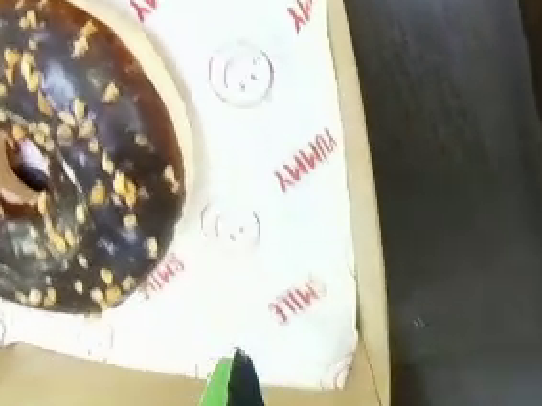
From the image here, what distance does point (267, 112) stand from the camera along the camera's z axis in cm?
15.4

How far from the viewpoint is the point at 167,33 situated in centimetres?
15.1

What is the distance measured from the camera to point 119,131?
0.148 meters

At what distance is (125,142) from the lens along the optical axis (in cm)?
14.9

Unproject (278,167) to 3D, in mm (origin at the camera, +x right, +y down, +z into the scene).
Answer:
(2, -8, 158)

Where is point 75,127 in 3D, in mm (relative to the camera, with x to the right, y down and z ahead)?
(-43, -16, 149)

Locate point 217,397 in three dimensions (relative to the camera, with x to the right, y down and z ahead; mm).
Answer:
(-10, 35, 123)

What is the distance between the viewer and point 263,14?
5.79 inches

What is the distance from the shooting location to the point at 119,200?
155 mm

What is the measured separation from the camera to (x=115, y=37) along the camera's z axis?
0.482 feet

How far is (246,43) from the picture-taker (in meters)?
0.149

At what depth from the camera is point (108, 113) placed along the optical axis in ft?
0.483
